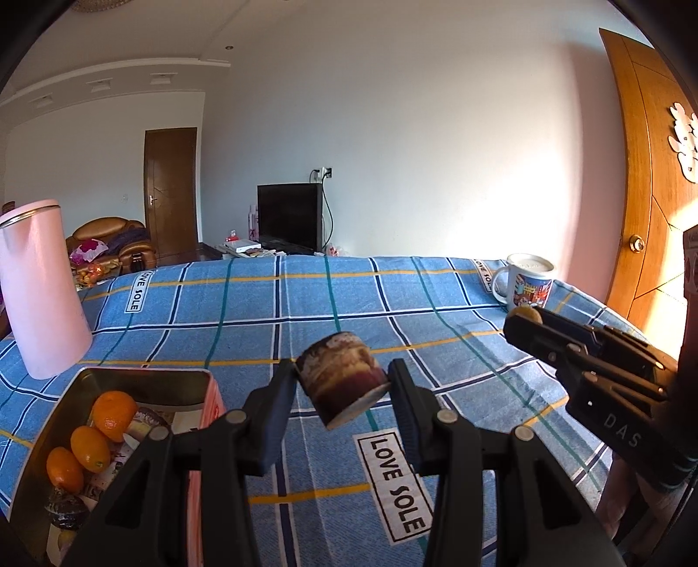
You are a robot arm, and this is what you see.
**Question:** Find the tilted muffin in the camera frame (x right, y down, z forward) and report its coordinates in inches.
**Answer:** (0.0, 1.2, 3.9)

